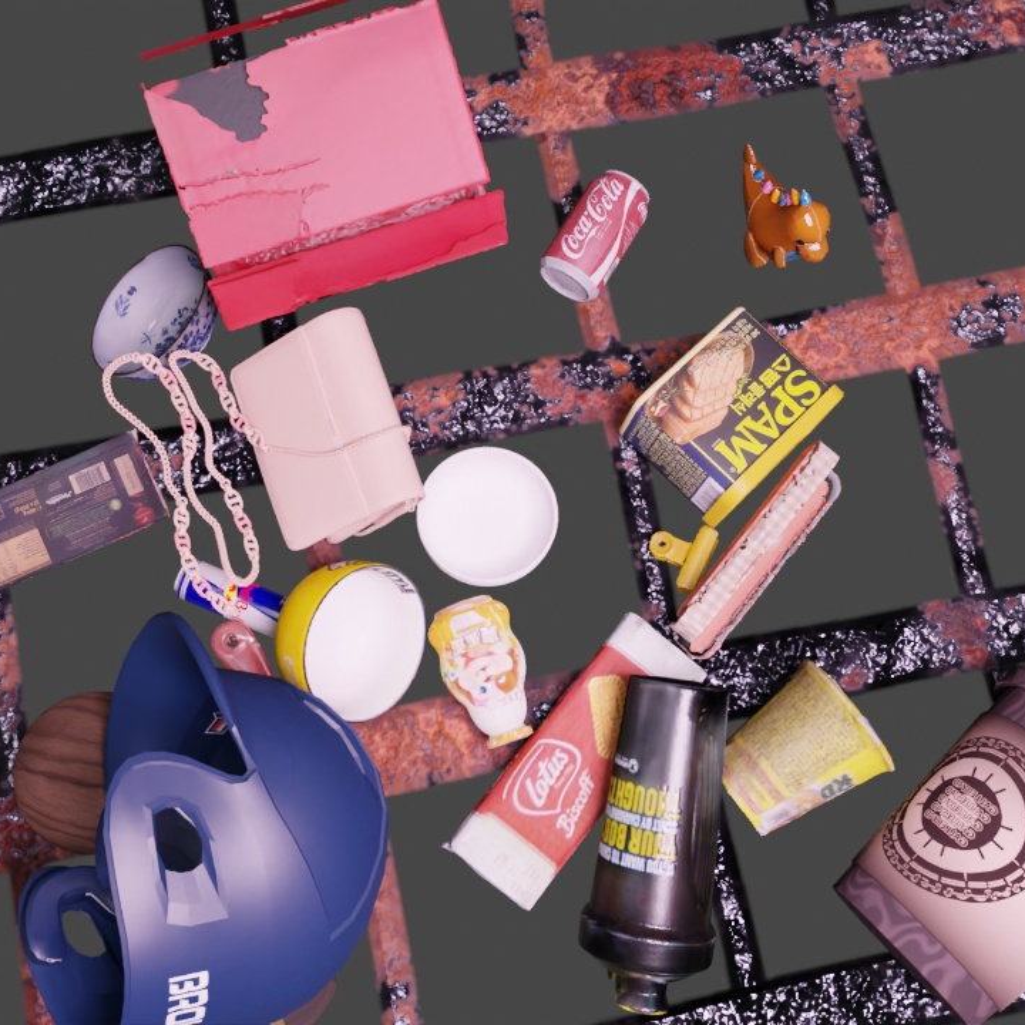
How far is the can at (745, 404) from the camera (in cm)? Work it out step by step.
Edges: (790, 350), (665, 476)
Real size parallel to the image plane ≈ 13.5 cm
Size in pixels = √((790 - 665)² + (476 - 350)²) = 177 px
Focal length ≈ 1310 px
Distance = focal length · real size / size in pixels = 1310 · 13.5 / 177 = 99.9 cm
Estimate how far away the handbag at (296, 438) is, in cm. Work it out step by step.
Edges: (119, 356), (233, 617)
Real size parallel to the image plane ≈ 20.2 cm
Size in pixels = √((233 - 119)² + (617 - 356)²) = 285 px
Distance = focal length · real size / size in pixels = 1310 · 20.2 / 285 = 92.8 cm
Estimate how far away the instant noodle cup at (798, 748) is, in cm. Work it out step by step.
Edges: (734, 804), (858, 708)
Real size parallel to the image plane ≈ 11.4 cm
Size in pixels = √((858 - 734)² + (804 - 708)²) = 157 px
Distance = focal length · real size / size in pixels = 1310 · 11.4 / 157 = 95.1 cm
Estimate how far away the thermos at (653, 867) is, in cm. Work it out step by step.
Edges: (663, 679), (644, 1015)
Real size parallel to the image plane ≈ 23.7 cm
Size in pixels = √((663 - 644)² + (1015 - 679)²) = 337 px
Distance = focal length · real size / size in pixels = 1310 · 23.7 / 337 = 92.1 cm
